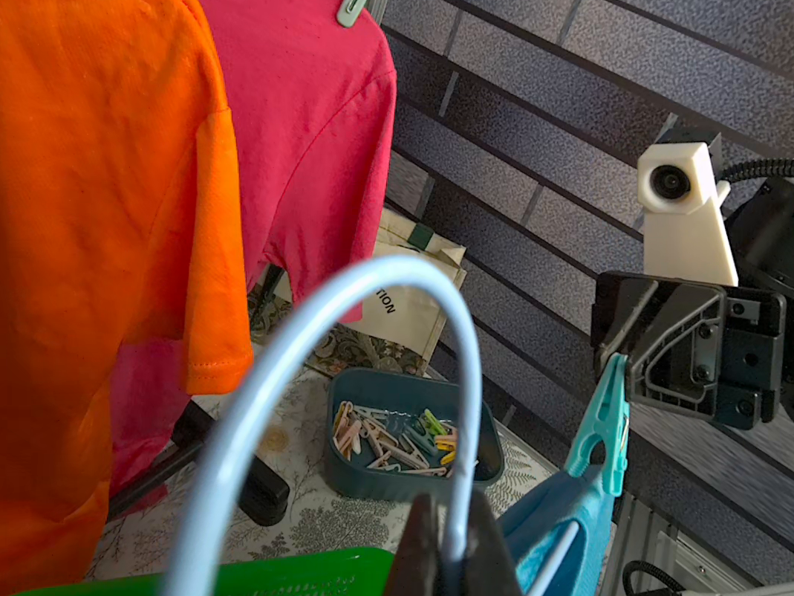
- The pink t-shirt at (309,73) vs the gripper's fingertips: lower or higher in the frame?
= higher
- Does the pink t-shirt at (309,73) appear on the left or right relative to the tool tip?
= left
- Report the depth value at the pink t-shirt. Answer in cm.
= 37.7
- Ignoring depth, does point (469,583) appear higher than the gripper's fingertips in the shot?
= no
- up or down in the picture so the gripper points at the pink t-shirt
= up
